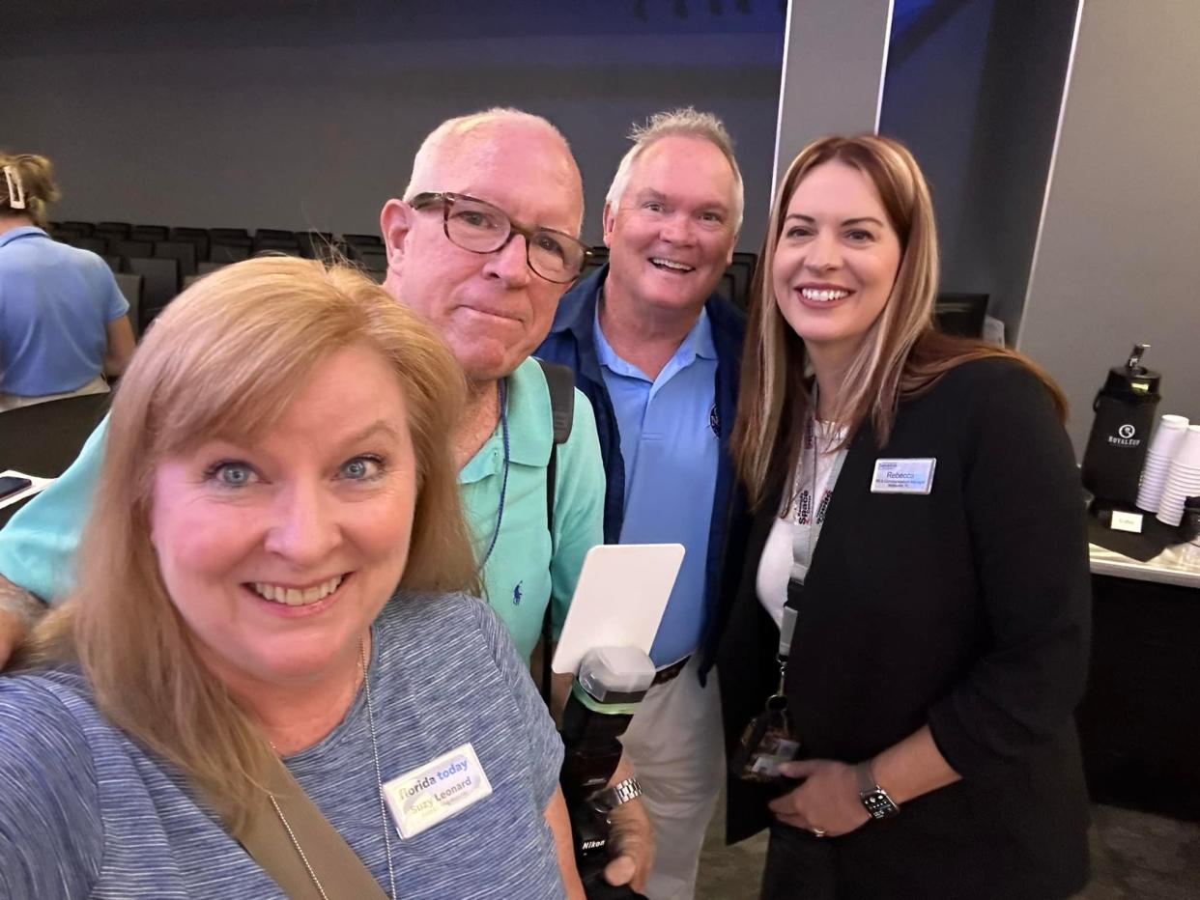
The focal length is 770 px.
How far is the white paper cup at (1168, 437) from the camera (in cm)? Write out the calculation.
Edges: (1179, 415), (1162, 455)
Physical span ≈ 12.5 cm
Span in pixels = √((1179 − 1162)² + (455 − 415)²) = 43 px
Depth = focal length × physical span ÷ span in pixels = 770 × 12.5 ÷ 43 = 223.8 cm
